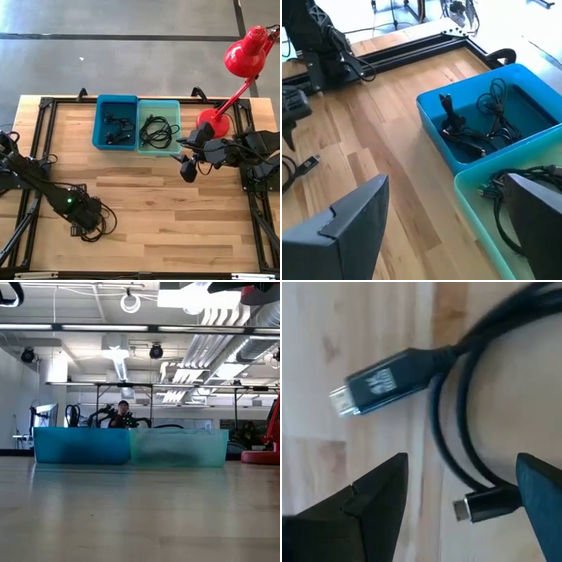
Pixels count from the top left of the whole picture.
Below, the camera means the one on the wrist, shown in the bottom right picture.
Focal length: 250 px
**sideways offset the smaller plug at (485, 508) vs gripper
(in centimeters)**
right by 1.5

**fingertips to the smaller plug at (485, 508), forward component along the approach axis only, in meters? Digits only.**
0.017

